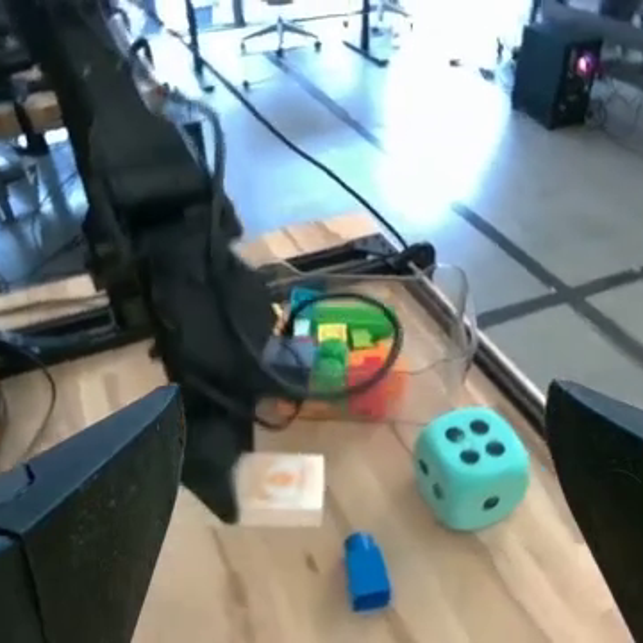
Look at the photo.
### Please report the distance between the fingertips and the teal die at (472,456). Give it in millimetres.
About 432 millimetres.

